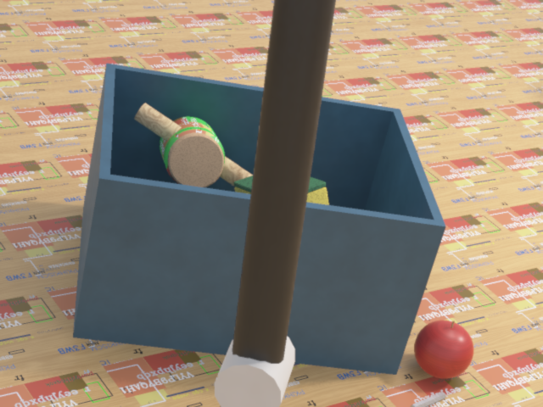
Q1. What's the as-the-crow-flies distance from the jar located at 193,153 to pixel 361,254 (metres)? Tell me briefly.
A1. I'd say 0.25 m.

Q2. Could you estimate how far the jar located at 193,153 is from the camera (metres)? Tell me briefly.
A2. It's about 1.53 m away.

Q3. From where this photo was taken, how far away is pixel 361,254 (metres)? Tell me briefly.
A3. It's 1.44 m away.

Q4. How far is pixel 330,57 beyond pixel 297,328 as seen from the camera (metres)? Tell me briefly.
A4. Depth difference is 0.88 m.

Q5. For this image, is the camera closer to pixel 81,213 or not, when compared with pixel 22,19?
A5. Yes

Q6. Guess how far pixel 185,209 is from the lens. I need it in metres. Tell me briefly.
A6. Depth: 1.38 m.

